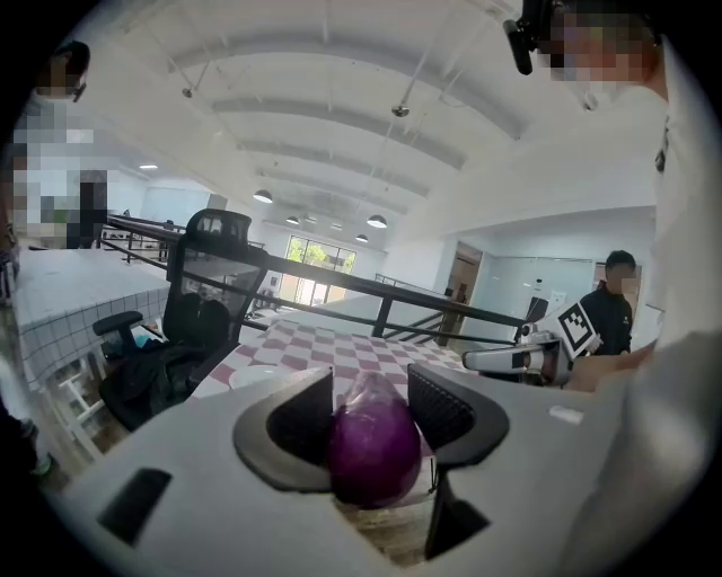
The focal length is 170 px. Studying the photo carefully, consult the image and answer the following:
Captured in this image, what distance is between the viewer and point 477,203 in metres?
2.46

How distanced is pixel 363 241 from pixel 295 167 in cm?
339.2

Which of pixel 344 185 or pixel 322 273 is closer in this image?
pixel 322 273

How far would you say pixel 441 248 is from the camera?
3.74 metres

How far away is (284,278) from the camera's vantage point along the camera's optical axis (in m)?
6.37

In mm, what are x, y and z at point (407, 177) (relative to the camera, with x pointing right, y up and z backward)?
(1089, 2825, -3848)

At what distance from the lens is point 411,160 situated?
318.2 cm

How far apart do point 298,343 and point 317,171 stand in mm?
5152

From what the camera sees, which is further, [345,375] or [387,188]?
[387,188]

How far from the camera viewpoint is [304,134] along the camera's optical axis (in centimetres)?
296.3

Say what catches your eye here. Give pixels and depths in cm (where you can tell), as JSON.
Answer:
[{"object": "white vaulted ceiling", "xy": [337, 101]}, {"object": "black office chair", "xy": [213, 277], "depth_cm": 61.8}]

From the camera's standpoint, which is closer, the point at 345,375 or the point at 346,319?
the point at 345,375

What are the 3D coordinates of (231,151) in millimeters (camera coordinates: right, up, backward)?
(-3402, 3495, -2983)

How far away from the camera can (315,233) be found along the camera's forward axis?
5991mm

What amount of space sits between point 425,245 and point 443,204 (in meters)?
1.20

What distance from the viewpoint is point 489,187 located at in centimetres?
220.1

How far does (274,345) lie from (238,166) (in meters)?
5.72

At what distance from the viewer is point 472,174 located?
2.60 meters
